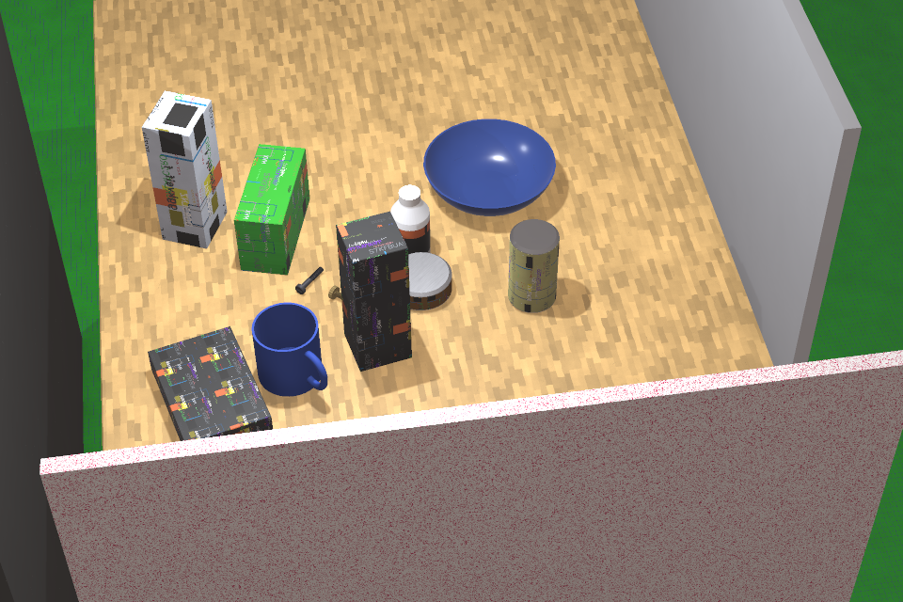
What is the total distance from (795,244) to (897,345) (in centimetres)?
136.7

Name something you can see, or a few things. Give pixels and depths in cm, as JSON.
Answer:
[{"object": "box", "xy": [374, 290], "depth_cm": 211.4}, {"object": "can", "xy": [533, 265], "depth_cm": 221.5}]

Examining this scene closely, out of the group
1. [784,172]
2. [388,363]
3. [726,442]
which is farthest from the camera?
[388,363]

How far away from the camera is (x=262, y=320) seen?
218.0 centimetres

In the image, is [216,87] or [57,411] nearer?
[216,87]

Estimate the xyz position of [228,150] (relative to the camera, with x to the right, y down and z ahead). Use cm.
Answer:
(-33.6, -22.7, 251.7)

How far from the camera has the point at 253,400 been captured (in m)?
2.139

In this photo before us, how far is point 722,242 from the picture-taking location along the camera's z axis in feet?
7.805

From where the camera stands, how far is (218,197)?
2377 millimetres

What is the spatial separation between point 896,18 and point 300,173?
86.59 inches

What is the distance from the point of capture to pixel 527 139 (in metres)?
2.467

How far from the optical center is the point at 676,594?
6.601 ft

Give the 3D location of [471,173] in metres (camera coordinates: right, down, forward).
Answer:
(0.030, -0.188, 2.473)

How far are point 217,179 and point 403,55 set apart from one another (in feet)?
1.499

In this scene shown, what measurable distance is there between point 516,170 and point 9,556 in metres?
0.900

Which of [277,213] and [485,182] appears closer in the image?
[277,213]

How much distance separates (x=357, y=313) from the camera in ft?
7.002

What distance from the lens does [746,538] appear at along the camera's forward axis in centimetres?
194.6
